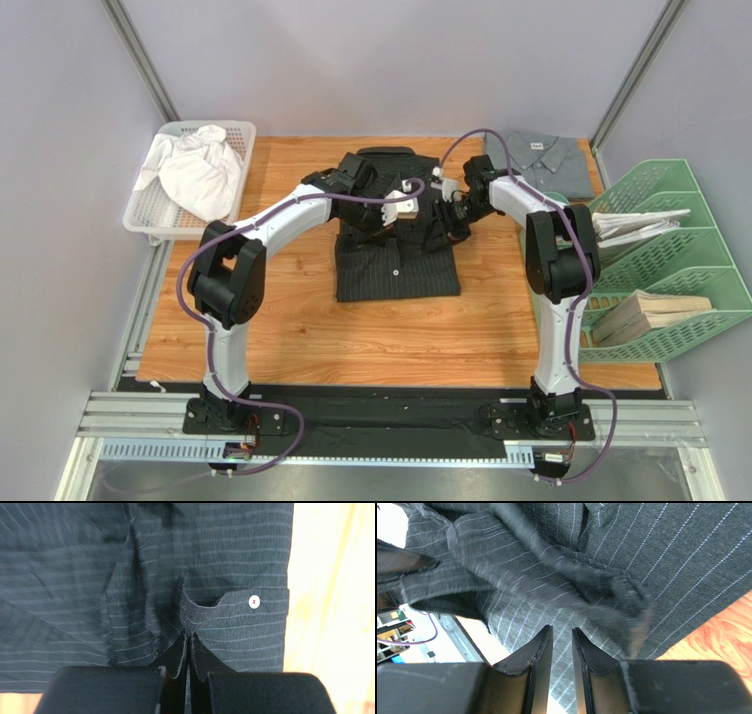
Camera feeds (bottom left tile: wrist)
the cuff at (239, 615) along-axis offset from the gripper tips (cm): 3.8
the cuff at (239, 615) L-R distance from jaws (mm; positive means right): 50
